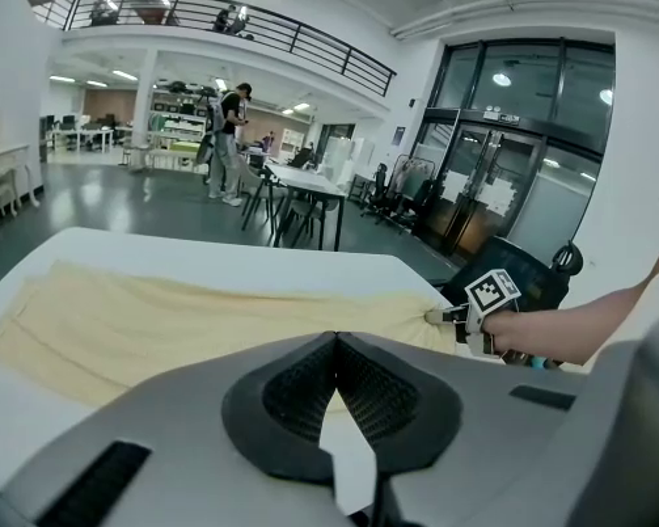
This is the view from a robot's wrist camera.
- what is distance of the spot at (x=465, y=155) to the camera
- 2.85 m
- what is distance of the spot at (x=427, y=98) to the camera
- 3.22 m
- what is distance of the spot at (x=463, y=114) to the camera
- 2.65 m
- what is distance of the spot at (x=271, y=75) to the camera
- 2.97 m
